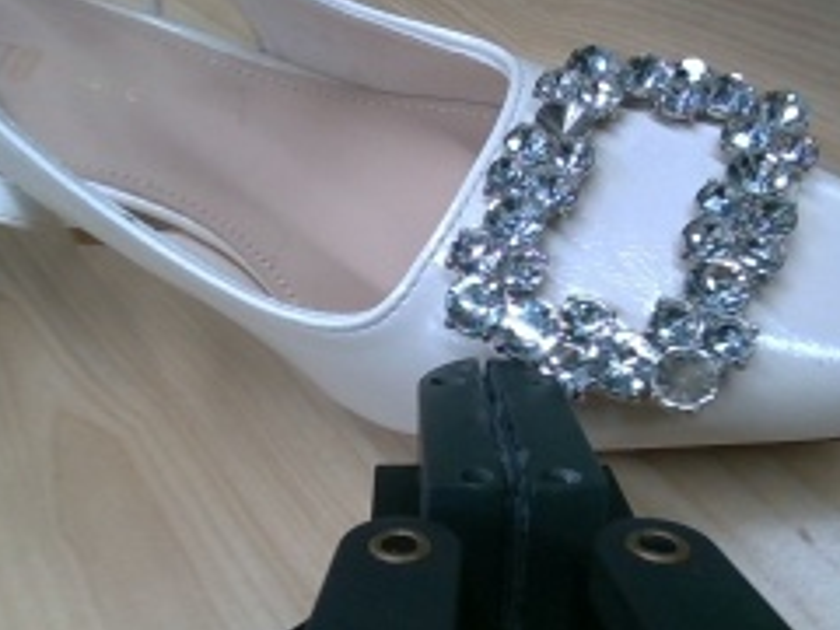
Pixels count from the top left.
[request] What gripper opening do I need for the rhinestone buckle? Round it. Spell it out.
[reply] four centimetres
